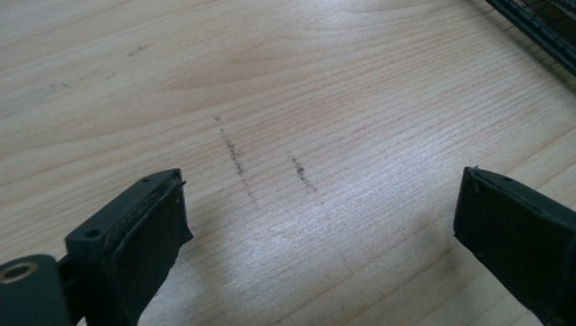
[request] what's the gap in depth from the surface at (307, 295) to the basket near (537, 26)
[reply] 3.1 centimeters
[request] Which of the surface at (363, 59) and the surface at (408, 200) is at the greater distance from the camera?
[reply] the surface at (363, 59)
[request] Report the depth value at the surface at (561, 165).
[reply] 11.3 centimeters
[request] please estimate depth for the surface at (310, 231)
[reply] 10.7 centimeters
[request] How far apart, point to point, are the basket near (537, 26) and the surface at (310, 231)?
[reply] 13.5 centimeters
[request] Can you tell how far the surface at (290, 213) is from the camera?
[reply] 11.0 centimeters
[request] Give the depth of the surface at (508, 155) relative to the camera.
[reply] 11.5 centimeters
